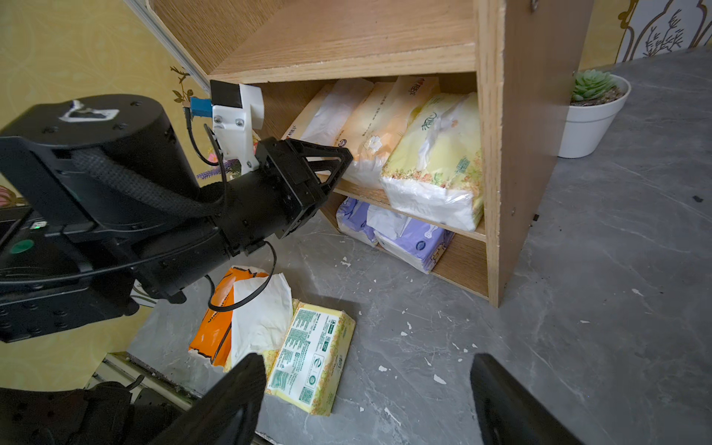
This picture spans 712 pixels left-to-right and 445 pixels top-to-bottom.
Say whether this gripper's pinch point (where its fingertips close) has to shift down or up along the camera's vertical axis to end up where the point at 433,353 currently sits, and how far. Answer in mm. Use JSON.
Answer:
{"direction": "down", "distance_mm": 114}

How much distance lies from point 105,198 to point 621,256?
512 mm

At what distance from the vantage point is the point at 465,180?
0.199 meters

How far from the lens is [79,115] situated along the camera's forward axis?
13.3 centimetres

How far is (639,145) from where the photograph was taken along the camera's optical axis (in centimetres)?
38.7

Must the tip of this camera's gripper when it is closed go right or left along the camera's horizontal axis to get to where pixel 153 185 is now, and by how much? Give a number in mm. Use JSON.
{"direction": "left", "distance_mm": 121}

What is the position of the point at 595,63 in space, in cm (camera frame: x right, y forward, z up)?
(47.2, 50.9, 30.6)

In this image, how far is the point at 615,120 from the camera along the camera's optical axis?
0.423 m

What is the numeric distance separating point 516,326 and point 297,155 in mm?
329

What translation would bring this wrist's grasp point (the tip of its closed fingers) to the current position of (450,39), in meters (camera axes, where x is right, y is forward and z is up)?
(0.042, 0.027, 0.134)

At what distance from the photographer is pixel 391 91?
0.311 m

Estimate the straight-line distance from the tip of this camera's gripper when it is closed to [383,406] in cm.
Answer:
29.6

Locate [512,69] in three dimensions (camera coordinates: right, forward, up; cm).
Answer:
(7.1, 11.9, 6.8)

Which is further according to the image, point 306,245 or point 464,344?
point 306,245

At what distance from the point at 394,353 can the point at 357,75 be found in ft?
1.098

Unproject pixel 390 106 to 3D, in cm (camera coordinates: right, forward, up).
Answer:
(3.2, 29.3, 12.7)

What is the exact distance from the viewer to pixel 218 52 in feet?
0.926

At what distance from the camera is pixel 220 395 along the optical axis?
0.073m

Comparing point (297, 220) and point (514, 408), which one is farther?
point (297, 220)

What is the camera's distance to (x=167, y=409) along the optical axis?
17.03 inches

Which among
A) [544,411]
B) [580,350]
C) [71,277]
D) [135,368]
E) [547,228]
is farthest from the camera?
[135,368]

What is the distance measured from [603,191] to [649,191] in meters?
0.049

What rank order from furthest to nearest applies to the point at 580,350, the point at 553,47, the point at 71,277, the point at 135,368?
the point at 135,368
the point at 580,350
the point at 553,47
the point at 71,277

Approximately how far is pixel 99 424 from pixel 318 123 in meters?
0.479

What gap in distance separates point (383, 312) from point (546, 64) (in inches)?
13.30

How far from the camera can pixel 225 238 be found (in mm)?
194
